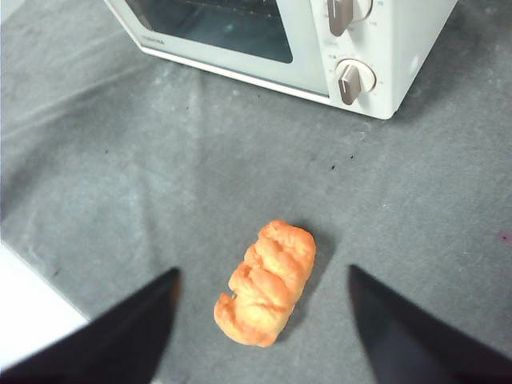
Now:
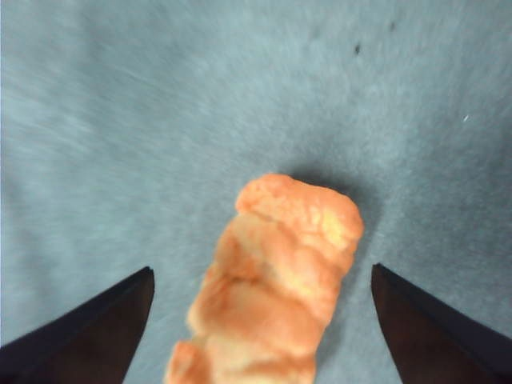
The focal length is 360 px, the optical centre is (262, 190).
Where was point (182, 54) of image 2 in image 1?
[246, 164]
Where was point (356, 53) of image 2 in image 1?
[332, 169]
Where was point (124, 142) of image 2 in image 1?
[210, 205]
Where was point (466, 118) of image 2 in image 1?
[384, 205]
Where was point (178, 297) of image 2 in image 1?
[224, 285]
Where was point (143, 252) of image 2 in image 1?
[210, 261]
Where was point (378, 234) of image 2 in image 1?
[332, 261]
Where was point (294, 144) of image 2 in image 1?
[295, 212]
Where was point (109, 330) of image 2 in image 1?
on the gripper
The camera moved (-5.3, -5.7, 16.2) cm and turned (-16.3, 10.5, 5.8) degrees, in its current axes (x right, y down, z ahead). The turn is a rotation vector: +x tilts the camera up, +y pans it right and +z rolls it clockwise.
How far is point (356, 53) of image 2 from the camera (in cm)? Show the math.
In image 1: (332, 169)
Lens distortion: small
Without the rotation = (332, 169) rotated by (16.3, -10.5, -5.8) degrees = (259, 59)
Parallax in x = 259 - 356 = -97 px
Pixels from centre = 259 - 262 = -3 px
Depth = (focal length × move right - pixels from centre × move ahead) / parallax = (360 × (-5.3) - (-3) × 16.2) / (-97) = (-1908 - (-48.6)) / (-97) = -1859.4 / (-97) = 19.2 cm
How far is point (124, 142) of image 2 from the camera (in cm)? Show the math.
In image 1: (210, 205)
Lens distortion: small
Without the rotation = (210, 205) rotated by (16.3, -10.5, -5.8) degrees = (134, 108)
Parallax in y = 108 - 142 = -34 px
Pixels from centre = 108 - 190 = -82 px
Depth = (focal length × move down - pixels from centre × move ahead) / parallax = (360 × (-5.7) - (-82) × 16.2) / (-34) = (-2052 - (-1328.4)) / (-34) = -723.6 / (-34) = 21.3 cm
